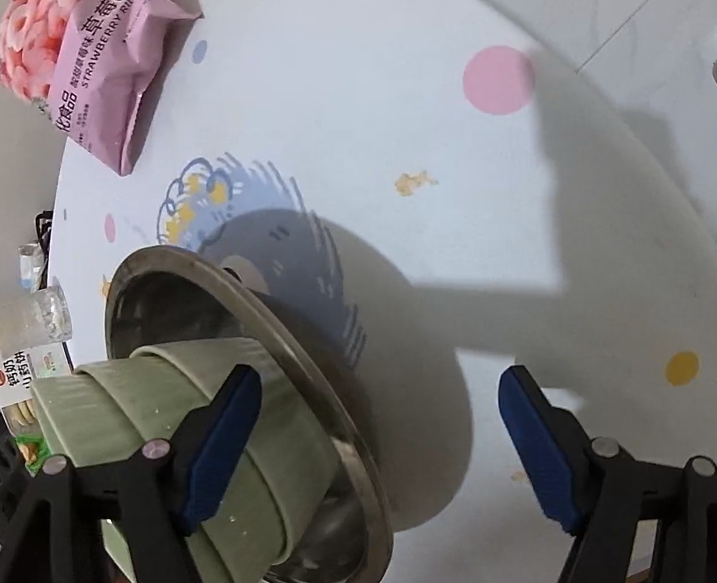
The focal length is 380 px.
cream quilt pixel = Can't see any cream quilt
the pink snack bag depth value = 6.1 in
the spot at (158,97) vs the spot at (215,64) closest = The spot at (215,64)
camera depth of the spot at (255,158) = 6.5 in
